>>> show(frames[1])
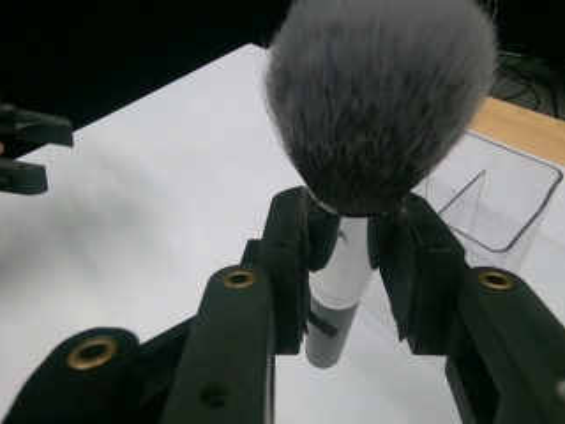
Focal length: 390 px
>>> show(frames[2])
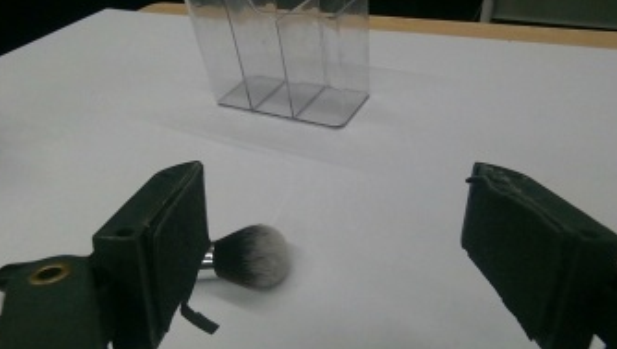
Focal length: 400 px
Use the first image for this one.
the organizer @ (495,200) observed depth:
234 millimetres
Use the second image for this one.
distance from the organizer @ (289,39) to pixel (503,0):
1505 millimetres
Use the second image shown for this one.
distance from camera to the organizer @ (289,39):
273 millimetres
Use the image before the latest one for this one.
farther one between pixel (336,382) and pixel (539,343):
pixel (336,382)
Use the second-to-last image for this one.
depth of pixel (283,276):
77 millimetres
